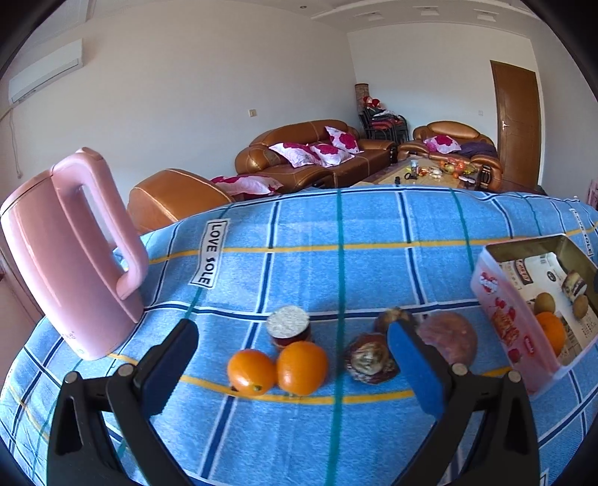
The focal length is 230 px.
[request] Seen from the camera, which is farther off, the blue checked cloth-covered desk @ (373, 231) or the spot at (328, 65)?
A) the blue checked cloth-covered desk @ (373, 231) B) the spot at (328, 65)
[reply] B
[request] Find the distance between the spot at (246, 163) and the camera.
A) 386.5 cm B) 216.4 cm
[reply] B
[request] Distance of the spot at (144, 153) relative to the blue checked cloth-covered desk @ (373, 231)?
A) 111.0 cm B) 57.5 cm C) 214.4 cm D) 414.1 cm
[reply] C
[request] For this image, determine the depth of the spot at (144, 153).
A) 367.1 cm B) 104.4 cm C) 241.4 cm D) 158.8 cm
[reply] D
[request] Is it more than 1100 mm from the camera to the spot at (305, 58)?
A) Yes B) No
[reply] A
